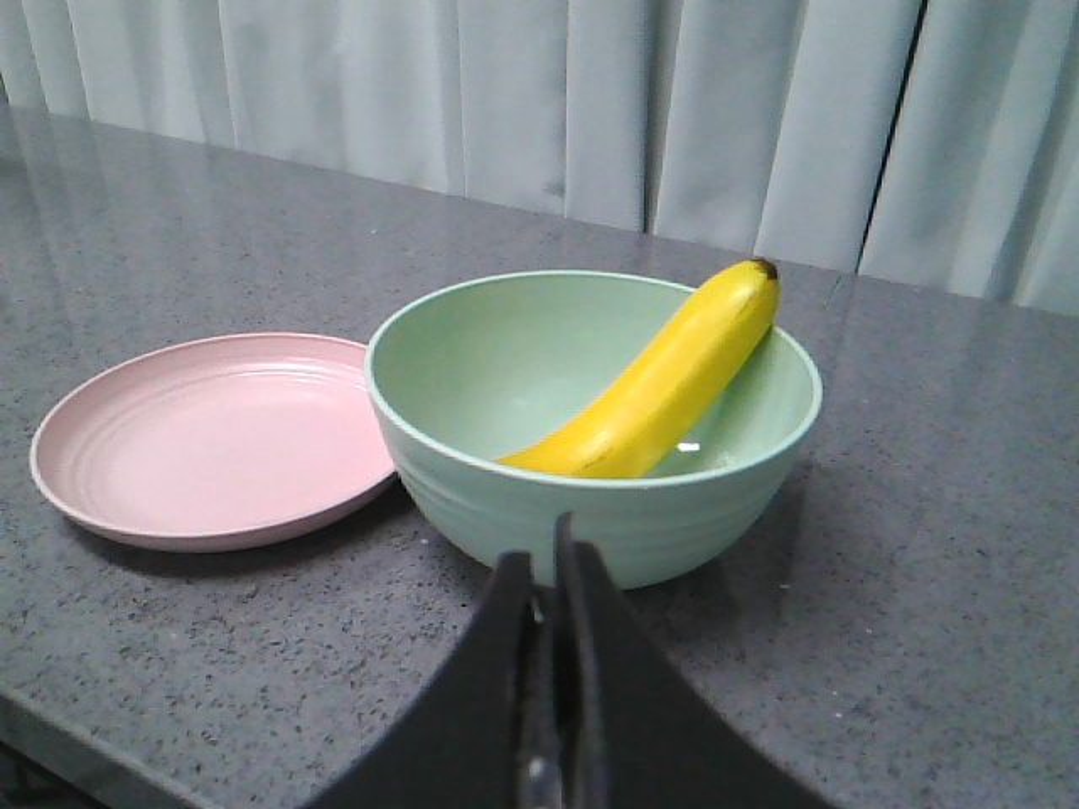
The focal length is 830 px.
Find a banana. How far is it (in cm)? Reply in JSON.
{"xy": [619, 437], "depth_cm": 37.9}
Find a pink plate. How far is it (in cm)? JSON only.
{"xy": [230, 442], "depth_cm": 46.3}
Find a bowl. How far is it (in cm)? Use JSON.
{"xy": [484, 363], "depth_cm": 44.8}
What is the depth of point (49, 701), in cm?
31.4
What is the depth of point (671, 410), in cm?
38.4
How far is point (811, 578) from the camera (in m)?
0.390
